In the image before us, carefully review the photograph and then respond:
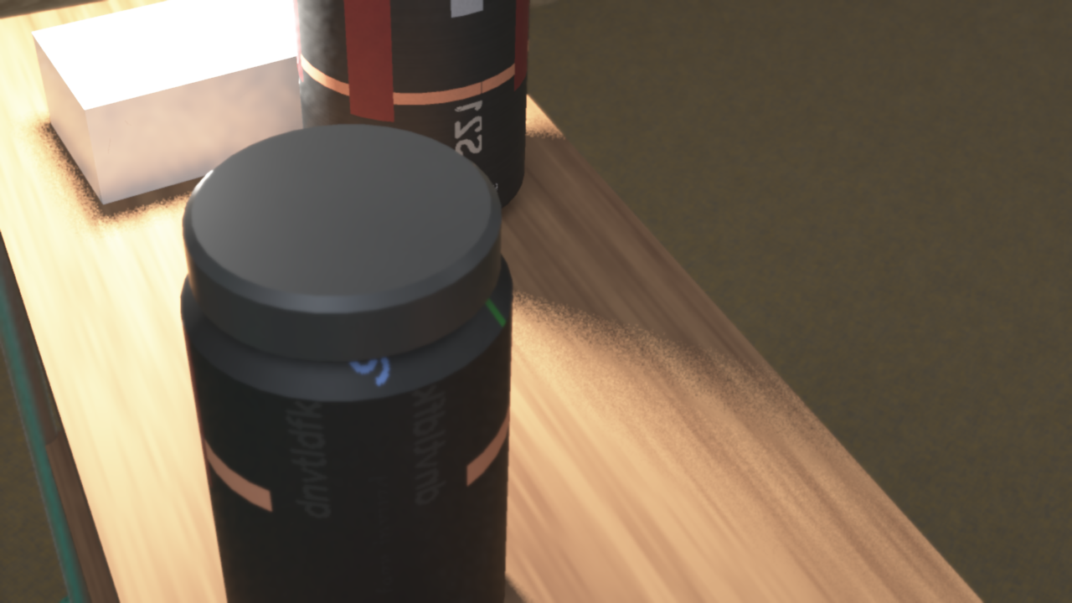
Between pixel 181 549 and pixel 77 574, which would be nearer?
pixel 181 549

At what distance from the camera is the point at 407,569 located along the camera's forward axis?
11.13 inches

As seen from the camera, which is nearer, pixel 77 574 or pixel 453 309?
pixel 453 309

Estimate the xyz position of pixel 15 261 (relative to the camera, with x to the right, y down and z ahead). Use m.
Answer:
(-0.157, -0.012, 0.431)

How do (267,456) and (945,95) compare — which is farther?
(945,95)

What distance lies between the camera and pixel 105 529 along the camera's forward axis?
0.35 m

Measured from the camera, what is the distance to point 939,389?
2.18m

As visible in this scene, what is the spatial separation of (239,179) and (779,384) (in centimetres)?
18.6

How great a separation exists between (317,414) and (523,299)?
177mm

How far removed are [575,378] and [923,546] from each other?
10.3cm

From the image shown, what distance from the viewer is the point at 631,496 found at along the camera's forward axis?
36.4 centimetres

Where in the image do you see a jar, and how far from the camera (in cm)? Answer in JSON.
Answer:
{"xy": [352, 368], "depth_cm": 25.2}

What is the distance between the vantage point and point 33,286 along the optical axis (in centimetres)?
42.2

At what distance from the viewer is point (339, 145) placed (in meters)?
0.28

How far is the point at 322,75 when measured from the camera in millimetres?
415

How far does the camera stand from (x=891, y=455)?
6.768 feet

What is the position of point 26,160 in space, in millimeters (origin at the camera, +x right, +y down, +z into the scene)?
(-169, -47, 474)

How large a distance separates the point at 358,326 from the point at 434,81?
0.576 feet
